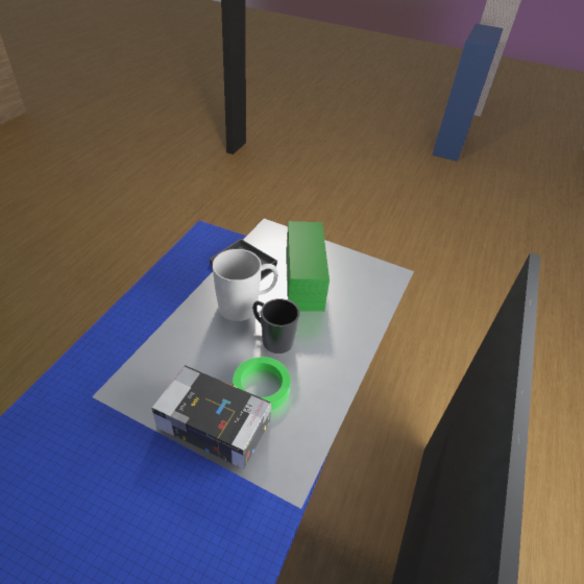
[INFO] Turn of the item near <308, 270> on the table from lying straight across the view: 88°
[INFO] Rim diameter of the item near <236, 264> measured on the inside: 0.092 m
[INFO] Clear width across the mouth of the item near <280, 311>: 0.068 m
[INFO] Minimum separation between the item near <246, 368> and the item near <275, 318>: 0.029 m
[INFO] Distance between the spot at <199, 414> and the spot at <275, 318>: 0.270 m
